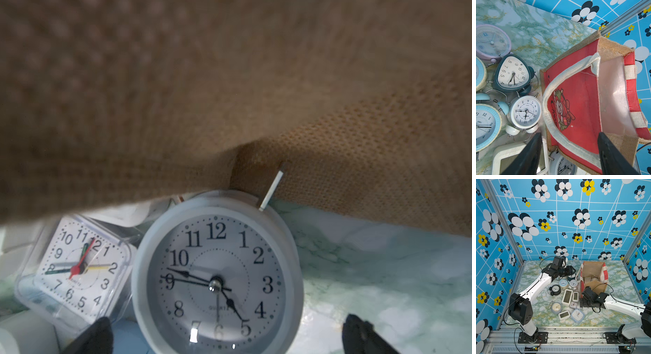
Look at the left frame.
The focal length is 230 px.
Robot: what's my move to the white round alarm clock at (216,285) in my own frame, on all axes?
0.1 cm to the left, 0.2 cm up, 2.1 cm forward
